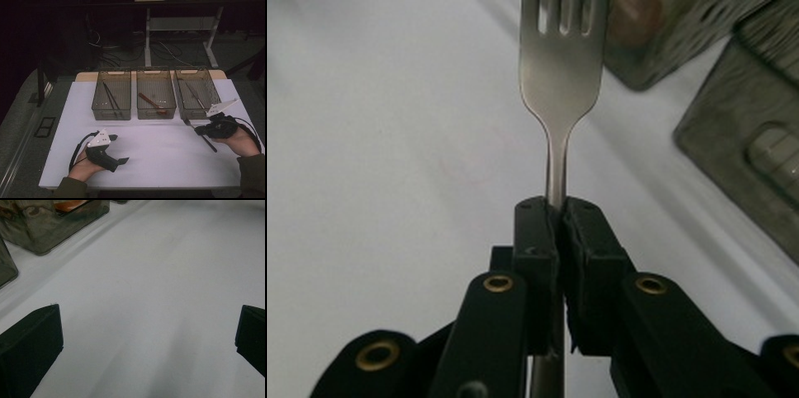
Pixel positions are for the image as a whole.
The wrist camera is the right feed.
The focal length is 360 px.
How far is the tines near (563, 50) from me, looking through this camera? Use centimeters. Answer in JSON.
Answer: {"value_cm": 9.5}
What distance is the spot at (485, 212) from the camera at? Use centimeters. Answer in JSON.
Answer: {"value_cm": 19.4}
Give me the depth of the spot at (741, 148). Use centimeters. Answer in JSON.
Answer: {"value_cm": 16.5}
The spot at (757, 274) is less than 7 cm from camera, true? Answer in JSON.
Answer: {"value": false}
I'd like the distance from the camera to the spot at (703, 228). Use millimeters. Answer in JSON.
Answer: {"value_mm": 187}
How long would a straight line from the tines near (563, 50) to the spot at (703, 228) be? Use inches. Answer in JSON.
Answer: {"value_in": 5.2}
